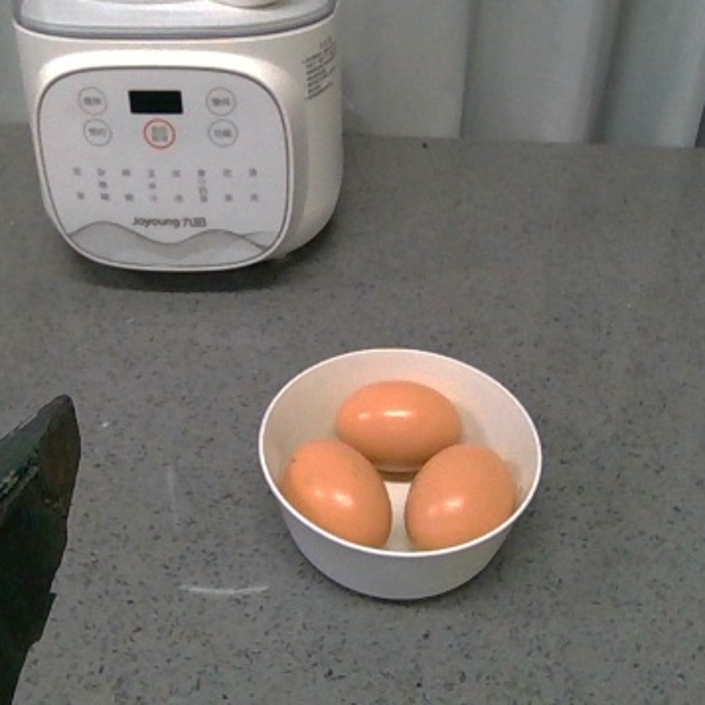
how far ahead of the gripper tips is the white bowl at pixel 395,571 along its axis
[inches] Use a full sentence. Looking down the gripper's axis, the fingertips are behind the white bowl at pixel 395,571 by 4.7 inches.
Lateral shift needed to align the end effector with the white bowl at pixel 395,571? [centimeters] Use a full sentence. The lateral shift required before the jaws line up with the white bowl at pixel 395,571 is 2.0 centimeters to the right.
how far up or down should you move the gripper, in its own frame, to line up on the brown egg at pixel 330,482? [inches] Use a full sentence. The up/down offset of the brown egg at pixel 330,482 from the tool axis, in the gripper's own frame, is 7.0 inches down.
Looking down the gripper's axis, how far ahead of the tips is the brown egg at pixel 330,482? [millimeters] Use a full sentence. The along-axis distance from the fingertips to the brown egg at pixel 330,482 works out to 153 millimeters.
